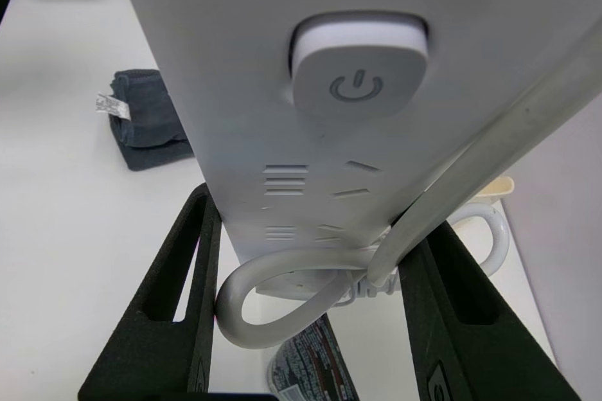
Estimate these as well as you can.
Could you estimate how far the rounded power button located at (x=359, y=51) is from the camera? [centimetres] 5.4
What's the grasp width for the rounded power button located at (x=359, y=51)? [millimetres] 18
